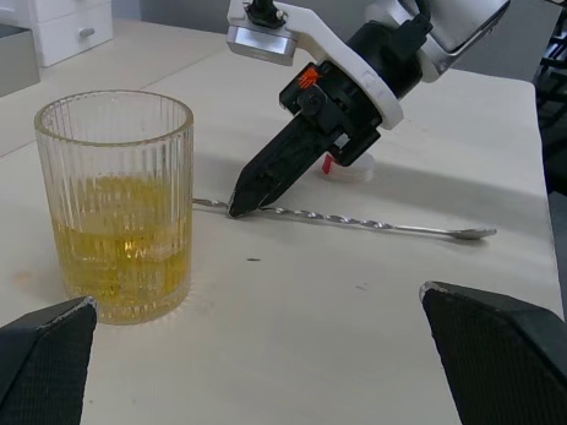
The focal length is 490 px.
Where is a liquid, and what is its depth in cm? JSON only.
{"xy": [124, 255], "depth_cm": 22.3}
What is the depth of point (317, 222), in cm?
32.4
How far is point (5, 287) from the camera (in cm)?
26.0
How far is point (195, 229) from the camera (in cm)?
31.1
